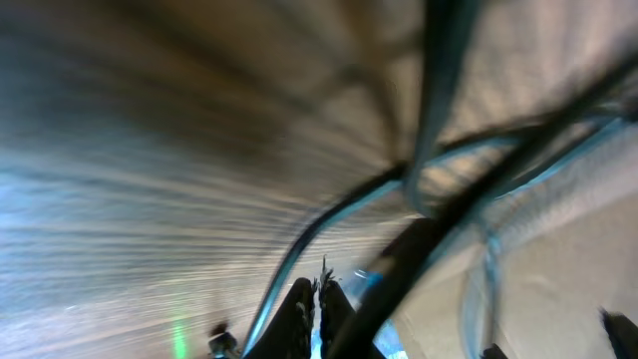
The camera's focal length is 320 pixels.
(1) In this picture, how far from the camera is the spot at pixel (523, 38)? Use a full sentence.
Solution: The distance between the camera and the spot at pixel (523, 38) comes out to 6.1 centimeters.
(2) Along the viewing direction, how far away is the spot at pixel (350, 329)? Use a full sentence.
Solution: From where the picture was taken, the spot at pixel (350, 329) is about 6.3 centimeters away.
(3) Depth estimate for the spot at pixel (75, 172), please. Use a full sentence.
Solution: The spot at pixel (75, 172) appears at a camera distance of 4.6 centimeters.
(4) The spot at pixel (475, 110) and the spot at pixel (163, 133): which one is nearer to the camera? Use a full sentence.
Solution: In the depth comparison of the spot at pixel (475, 110) and the spot at pixel (163, 133), the closer one is the spot at pixel (163, 133).
